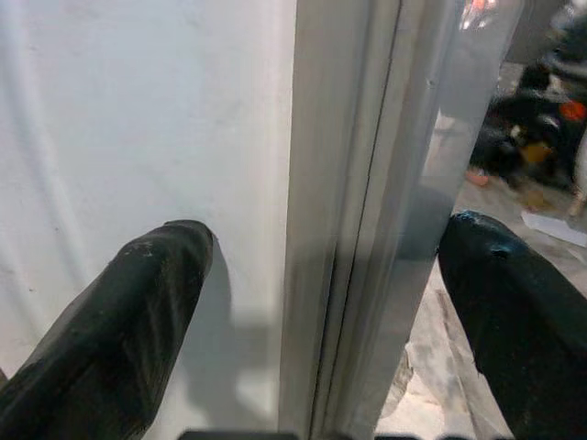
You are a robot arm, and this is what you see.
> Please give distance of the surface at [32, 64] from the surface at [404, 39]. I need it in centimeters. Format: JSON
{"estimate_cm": 8.5}
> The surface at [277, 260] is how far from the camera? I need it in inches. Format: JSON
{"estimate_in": 4.5}
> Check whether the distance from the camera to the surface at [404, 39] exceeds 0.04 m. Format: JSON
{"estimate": true}
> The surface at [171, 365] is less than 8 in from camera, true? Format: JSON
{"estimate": true}
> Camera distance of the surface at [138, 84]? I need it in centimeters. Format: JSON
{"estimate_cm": 8.8}
